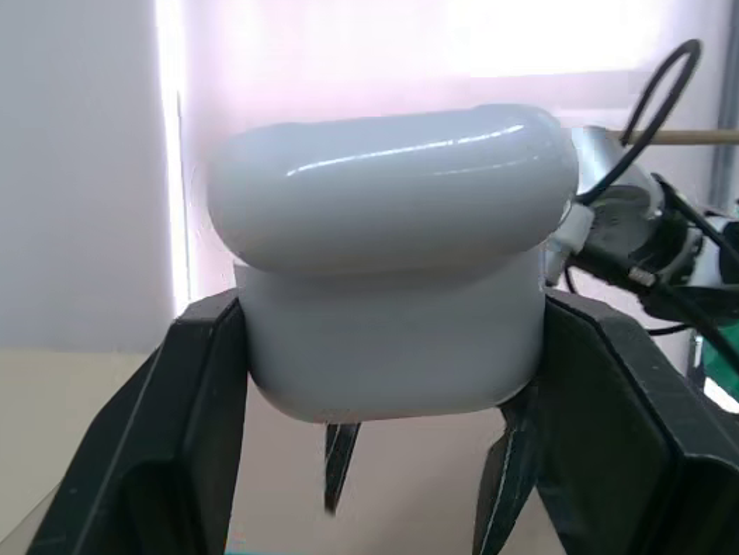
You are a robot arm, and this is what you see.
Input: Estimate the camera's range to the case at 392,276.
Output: 83 millimetres
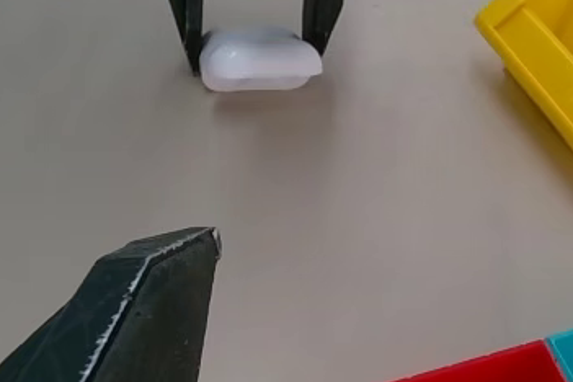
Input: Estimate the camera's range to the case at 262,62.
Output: 304 millimetres
